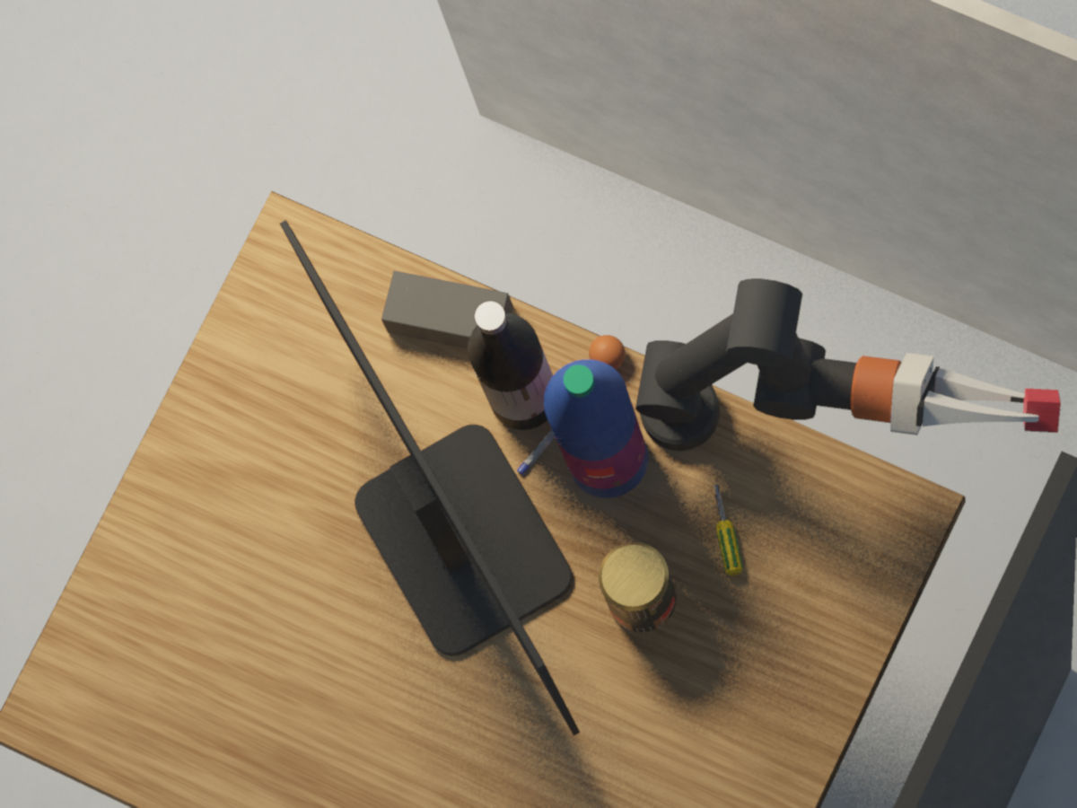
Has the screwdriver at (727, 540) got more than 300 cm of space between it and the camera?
Yes.
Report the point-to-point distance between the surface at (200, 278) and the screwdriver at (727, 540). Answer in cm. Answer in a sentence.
The distance separating the surface at (200, 278) and the screwdriver at (727, 540) is roughly 113 cm.
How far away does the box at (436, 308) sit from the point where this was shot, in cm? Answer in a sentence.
The camera is separated from the box at (436, 308) by 457 cm.
